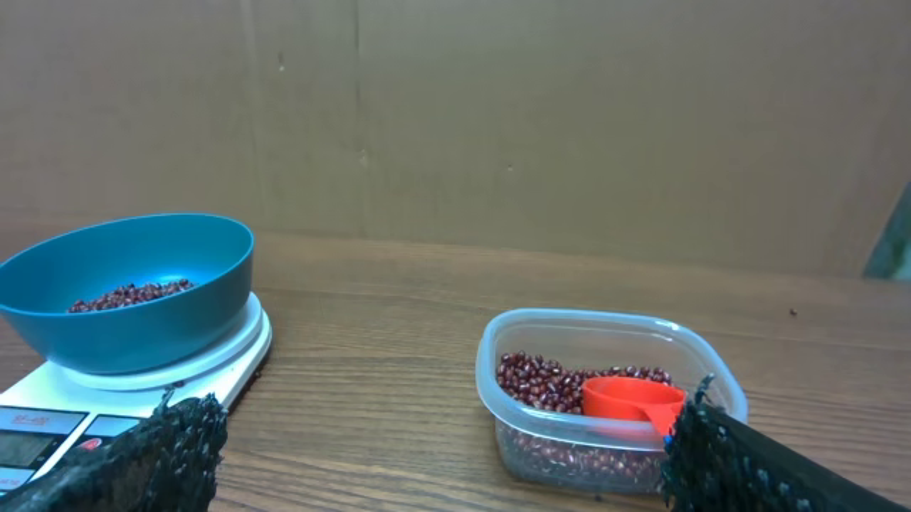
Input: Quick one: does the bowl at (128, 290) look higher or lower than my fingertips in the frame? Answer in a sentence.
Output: The bowl at (128, 290) is higher in the frame.
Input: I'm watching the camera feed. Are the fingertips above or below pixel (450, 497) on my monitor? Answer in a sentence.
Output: The fingertips appear above pixel (450, 497) in the picture.
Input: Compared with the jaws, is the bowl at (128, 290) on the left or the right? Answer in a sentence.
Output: The side of the gripper that the bowl at (128, 290) is on is the left.
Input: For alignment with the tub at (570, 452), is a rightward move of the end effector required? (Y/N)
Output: Y
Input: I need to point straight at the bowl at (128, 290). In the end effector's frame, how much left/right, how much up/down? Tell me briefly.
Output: Shift 277 mm left and 120 mm down.
